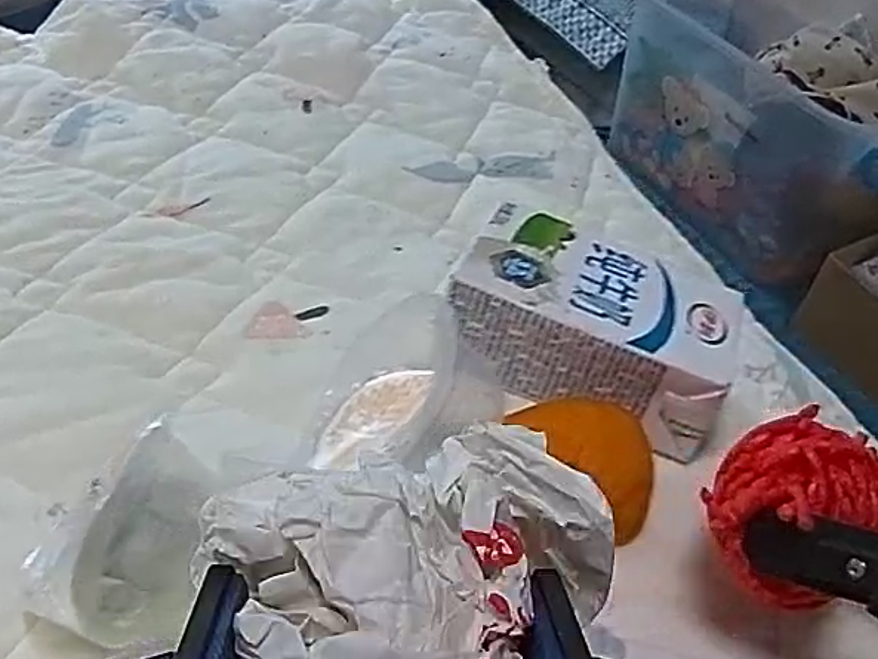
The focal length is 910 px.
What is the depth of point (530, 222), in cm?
35.3
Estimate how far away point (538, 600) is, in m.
0.11
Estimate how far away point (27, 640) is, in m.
0.23
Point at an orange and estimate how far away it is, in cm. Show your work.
Pixel: (595, 436)
Opposite edges: (552, 400), (649, 504)
Apparent size = sqrt((649 - 552)^2 + (504 - 400)^2) = 142 px
Actual size ≈ 4.8 cm
Distance from the camera = focal length * actual size / apparent size = 910 * 4.8 / 142 = 30.8 cm
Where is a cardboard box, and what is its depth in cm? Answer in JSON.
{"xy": [841, 316], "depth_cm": 92.7}
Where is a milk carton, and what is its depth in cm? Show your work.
Pixel: (563, 310)
Opposite edges: (455, 270), (728, 384)
Apparent size = sqrt((728 - 455)^2 + (384 - 270)^2) = 296 px
Actual size ≈ 10.5 cm
Distance from the camera = focal length * actual size / apparent size = 910 * 10.5 / 296 = 32.3 cm
